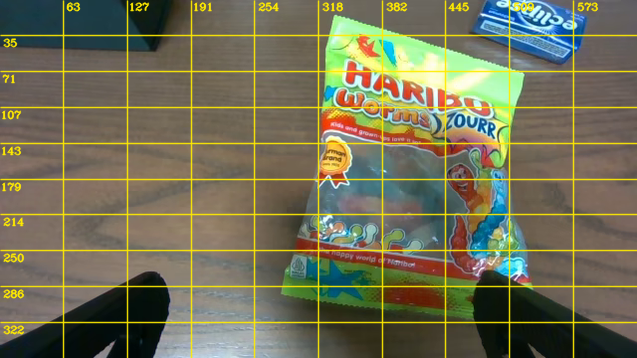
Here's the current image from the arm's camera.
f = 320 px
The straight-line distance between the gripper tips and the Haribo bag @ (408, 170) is 11.9 cm.
